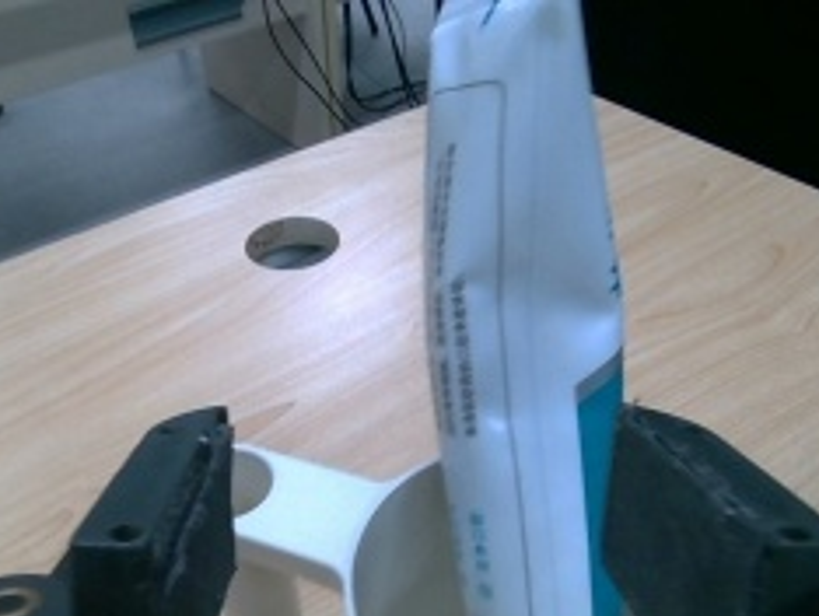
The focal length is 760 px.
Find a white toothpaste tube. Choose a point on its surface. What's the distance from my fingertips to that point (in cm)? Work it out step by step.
Where the fingertips would meet: pixel (404, 470), depth ≈ 11.4 cm
White toothpaste tube: pixel (523, 253), depth ≈ 13.1 cm
Forward = object depth − fingertip depth = 13.1 − 11.4 = 1.7 cm
Right of the fingertips ≈ 2.2 cm
Down from the fingertips ≈ -3.6 cm
Distance = √(forward² + right² + down²) = √(1.7² + 2.2² + (-3.6)²) = 4.5 cm
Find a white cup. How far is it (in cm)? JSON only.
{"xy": [337, 530], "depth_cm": 15.5}
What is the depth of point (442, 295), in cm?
13.7
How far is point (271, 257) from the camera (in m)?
0.394
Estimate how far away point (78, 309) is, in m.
0.370
